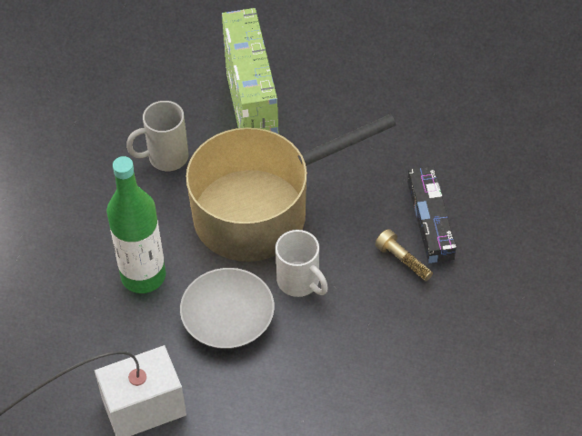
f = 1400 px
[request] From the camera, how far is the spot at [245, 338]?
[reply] 7 ft
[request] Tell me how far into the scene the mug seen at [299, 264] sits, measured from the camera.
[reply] 7 ft
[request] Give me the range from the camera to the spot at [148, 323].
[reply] 8 ft
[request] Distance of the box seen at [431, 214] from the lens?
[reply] 8 ft
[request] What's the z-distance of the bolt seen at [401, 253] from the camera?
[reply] 8 ft
